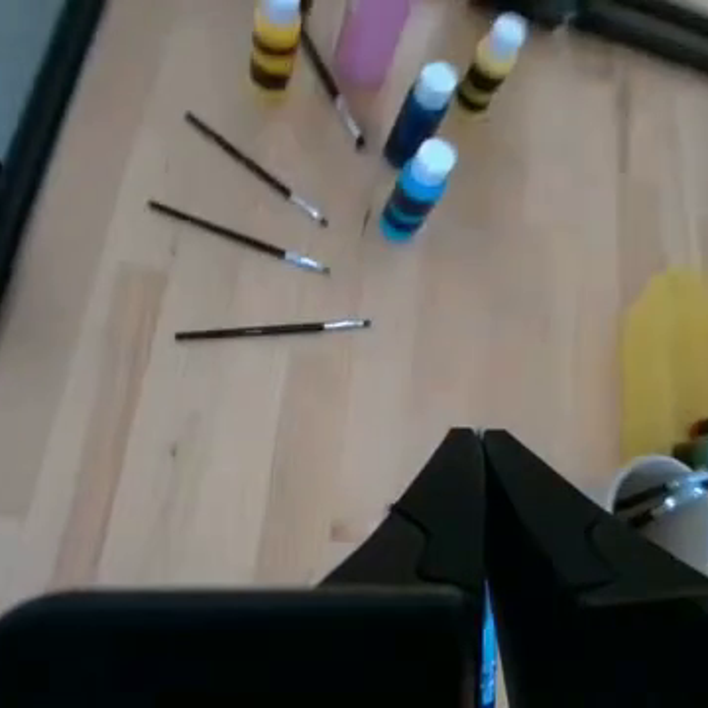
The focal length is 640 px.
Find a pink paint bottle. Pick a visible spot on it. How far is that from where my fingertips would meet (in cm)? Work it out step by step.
Where the fingertips would meet: at (486, 457), depth ≈ 10.9 cm
Pink paint bottle: at (372, 65), depth ≈ 54.4 cm
Forward = object depth - fingertip depth = 54.4 - 10.9 = 43.5 cm
Right of the fingertips ≈ -5.4 cm
Down from the fingertips ≈ -26.0 cm
Total distance = sqrt(forward^2 + right^2 + down^2) = sqrt(43.5^2 + (-5.4)^2 + (-26.0)^2) = 51.0 cm
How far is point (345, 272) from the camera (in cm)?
50.3
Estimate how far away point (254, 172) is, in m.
0.505
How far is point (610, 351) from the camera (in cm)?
56.0
